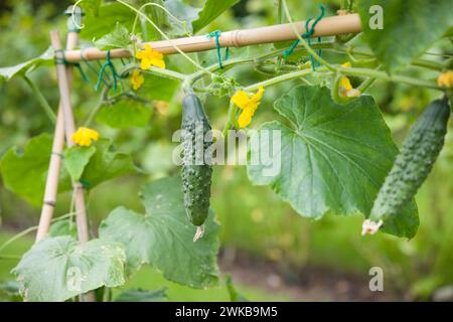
<question>Is the bamboo cane at column 231, row 39 or is the vertical bamboo cane at column 68, row 142 the farther one from the camera? Format: JSON</question>
<answer>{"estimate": "vertical bamboo cane"}</answer>
<question>Which is more close to camera, the spot at pixel column 141, row 218 or the spot at pixel column 190, row 169? Format: JSON</question>
<answer>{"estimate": "spot at pixel column 190, row 169"}</answer>
<question>Is it more than 100 centimeters from the camera to the hanging cucumber at column 195, row 162? Format: JSON</question>
<answer>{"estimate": false}</answer>
<question>Of the spot at pixel column 258, row 137 and the spot at pixel column 93, row 24, which one is farther from the camera? Format: JSON</question>
<answer>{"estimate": "spot at pixel column 93, row 24"}</answer>
<question>depth of the large green leaf at column 328, row 156
Answer in cm. Format: JSON</question>
<answer>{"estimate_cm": 70}</answer>
